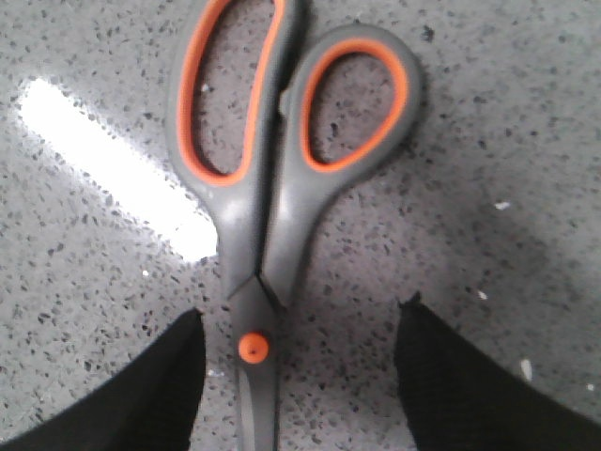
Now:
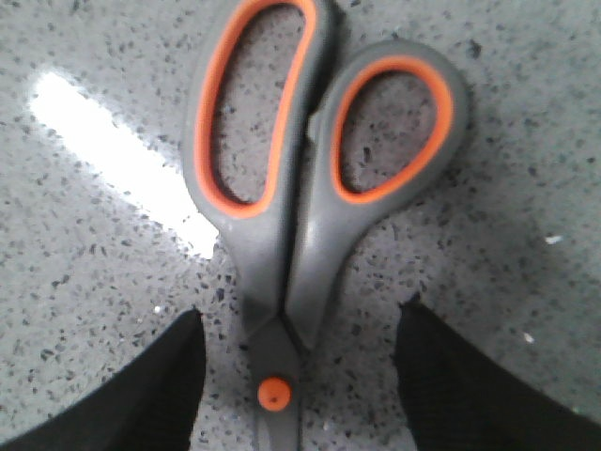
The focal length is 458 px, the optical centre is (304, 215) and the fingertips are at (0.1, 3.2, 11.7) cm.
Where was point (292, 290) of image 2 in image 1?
[269, 252]
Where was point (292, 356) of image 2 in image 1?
[269, 314]
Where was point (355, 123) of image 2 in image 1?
[323, 101]
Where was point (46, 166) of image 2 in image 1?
[41, 142]
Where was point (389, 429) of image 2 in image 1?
[359, 382]
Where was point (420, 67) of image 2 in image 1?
[379, 48]
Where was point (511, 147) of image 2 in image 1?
[462, 121]
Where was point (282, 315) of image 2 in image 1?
[259, 276]
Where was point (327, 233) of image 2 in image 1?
[298, 200]
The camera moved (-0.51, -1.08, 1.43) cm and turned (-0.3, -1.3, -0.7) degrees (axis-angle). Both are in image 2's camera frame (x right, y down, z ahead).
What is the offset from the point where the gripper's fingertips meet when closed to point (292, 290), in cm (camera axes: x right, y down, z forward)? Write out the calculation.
Same point in image 1: (269, 252)
Lens distortion: small
Corrected for the turn = (269, 252) rotated by (0.3, 1.3, 0.7) degrees = (279, 249)
Disparity in y = 249 - 290 = -41 px
Pixels from centre = 249 - 215 = 34 px
Depth = (focal length × move down - pixels from centre × move ahead) / disparity = (458 × (-1.08) - 34 × 1.43) / (-41) = (-494.64 - 48.62) / (-41) = -543.26 / (-41) = 13.3 cm
Right of the camera = (x - centre x) × depth / focal length = (292 - 304) × 13.3 / 458 = -0.3 cm
Down from the camera = (y - centre y) × depth / focal length = (290 - 215) × 13.3 / 458 = 2.2 cm
From the fingertips = (right, down, depth) - fingertips = (-0.3, 2.2, 13.3) - (0.1, 3.2, 11.7) = (-0.4, -1.0, 1.6) cm
Between the fingers? no
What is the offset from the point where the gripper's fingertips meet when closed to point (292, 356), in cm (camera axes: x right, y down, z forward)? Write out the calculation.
Same point in image 1: (269, 314)
Lens distortion: small
Corrected for the turn = (269, 314) rotated by (0.3, 1.3, 0.7) degrees = (278, 311)
Disparity in y = 311 - 356 = -45 px
Pixels from centre = 311 - 215 = 96 px
Depth = (focal length × move down - pixels from centre × move ahead) / disparity = (458 × (-1.08) - 96 × 1.43) / (-45) = (-494.64 - 137.28) / (-45) = -631.92 / (-45) = 14.0 cm
Right of the camera = (x - centre x) × depth / focal length = (292 - 304) × 14.0 / 458 = -0.4 cm
Down from the camera = (y - centre y) × depth / focal length = (356 - 215) × 14.0 / 458 = 4.3 cm
From the fingertips = (right, down, depth) - fingertips = (-0.4, 4.3, 14.0) - (0.1, 3.2, 11.7) = (-0.5, 1.1, 2.3) cm
Between the fingers? no
